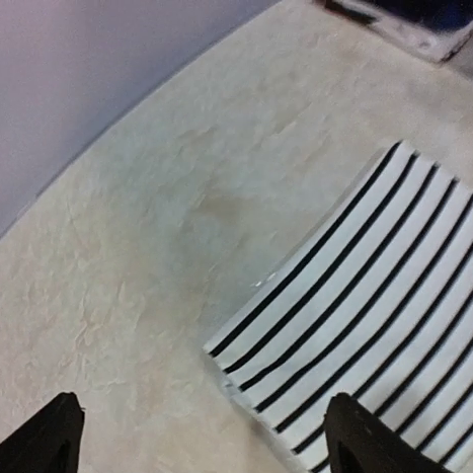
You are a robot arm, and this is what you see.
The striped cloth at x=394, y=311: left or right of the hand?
Right
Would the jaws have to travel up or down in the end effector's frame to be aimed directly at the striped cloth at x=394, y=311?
Down
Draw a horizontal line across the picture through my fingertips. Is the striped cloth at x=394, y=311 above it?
Yes
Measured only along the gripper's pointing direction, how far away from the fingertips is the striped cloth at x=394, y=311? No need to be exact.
Roughly 11 centimeters
